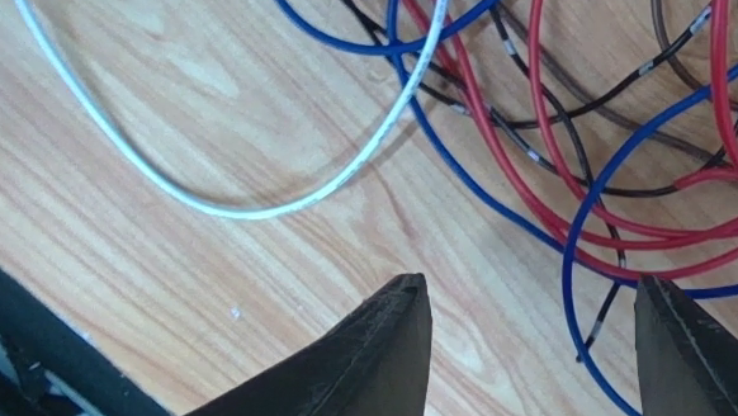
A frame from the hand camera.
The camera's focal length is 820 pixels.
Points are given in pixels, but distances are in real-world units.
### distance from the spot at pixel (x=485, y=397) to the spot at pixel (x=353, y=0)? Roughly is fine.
9 cm

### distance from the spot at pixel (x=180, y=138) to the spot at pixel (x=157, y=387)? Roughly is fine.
7 cm

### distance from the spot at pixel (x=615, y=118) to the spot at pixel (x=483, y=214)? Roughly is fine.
4 cm

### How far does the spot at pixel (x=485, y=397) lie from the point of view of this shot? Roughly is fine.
19 cm

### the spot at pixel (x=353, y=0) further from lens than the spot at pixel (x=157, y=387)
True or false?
False

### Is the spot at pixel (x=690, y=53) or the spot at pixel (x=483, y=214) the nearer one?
The spot at pixel (x=690, y=53)

